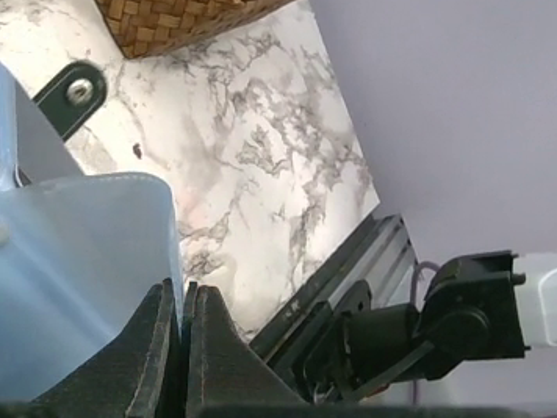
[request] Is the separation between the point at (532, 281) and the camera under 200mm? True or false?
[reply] False
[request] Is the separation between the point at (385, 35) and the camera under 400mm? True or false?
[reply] False
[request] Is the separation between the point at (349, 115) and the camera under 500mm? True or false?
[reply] False
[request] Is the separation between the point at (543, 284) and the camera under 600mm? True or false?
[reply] True
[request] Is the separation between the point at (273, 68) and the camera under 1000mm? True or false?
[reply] True
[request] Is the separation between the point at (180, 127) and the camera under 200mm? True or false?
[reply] False
